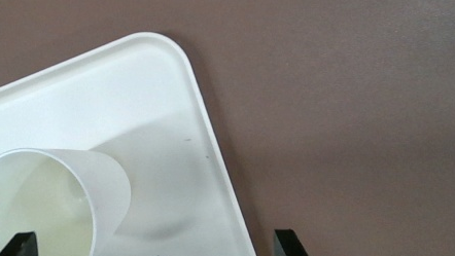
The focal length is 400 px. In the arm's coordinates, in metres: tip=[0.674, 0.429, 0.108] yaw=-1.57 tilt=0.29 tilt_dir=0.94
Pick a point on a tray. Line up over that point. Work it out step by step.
Tray: at (160, 102)
Spot straight below the gripper: (200, 189)
Gap right in the picture ≈ -0.027 m
Gap up in the picture ≈ 0.059 m
Picture right, in the arm's axes = (cos(yaw), sin(yaw)) = (cos(-1.57), sin(-1.57)) = (0.001, -1.000)
Picture up, in the arm's axes = (-sin(yaw), cos(yaw)) = (1.000, 0.001)
Move = gap right × picture right + gap up × picture up = -0.027 × (0.001, -1.000) + 0.059 × (1.000, 0.001) = (0.059, 0.027) m
Goal = tip + move = (0.674, 0.429) + (0.059, 0.027) = (0.733, 0.456) m
Length of the move = √(0.059² + 0.027²) = 0.065 m
Lined up before the move (within 0.02 m)? 0.065 ≥ 0.02, so no
